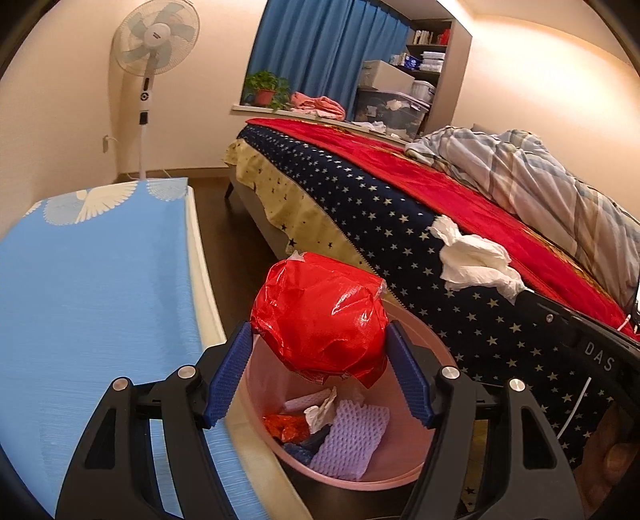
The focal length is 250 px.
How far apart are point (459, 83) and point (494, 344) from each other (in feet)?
9.591

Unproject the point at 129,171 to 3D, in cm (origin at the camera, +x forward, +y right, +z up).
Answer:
(109.8, -117.2, 54.9)

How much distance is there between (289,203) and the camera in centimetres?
55.2

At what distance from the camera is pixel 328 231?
1.460ft

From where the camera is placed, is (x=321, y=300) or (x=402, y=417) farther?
(x=402, y=417)

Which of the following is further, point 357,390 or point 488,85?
point 488,85

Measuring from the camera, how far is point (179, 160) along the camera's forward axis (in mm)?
1262

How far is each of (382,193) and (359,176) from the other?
0.065 m

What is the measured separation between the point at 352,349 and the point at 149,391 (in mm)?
83

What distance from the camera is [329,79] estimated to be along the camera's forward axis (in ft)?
6.308

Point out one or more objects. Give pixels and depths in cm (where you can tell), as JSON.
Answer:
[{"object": "crumpled red plastic wrapper", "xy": [320, 315], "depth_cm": 10.9}, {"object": "pink trash bin", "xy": [263, 379]}, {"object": "tissue", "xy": [475, 260], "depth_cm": 14.3}, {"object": "blue-covered board", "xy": [92, 280]}, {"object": "standing fan", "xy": [154, 31]}, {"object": "starred blanket", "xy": [360, 192], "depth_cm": 37.9}]

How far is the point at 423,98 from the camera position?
6.434 feet

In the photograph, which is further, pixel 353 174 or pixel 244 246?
pixel 244 246

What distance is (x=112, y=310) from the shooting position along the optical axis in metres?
0.187

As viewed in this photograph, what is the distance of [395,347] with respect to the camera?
0.096m

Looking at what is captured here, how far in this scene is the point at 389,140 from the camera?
77.15 inches

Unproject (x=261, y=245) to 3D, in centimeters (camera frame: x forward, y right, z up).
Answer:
(100.5, -24.7, 6.7)
